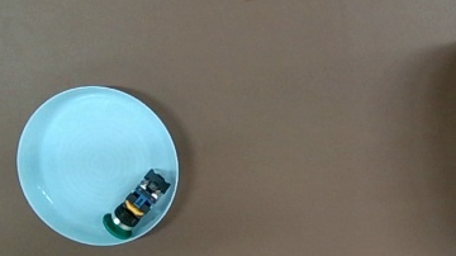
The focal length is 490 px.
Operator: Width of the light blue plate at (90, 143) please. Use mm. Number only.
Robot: 186
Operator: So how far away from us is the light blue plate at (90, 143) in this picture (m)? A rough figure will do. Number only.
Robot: 0.57
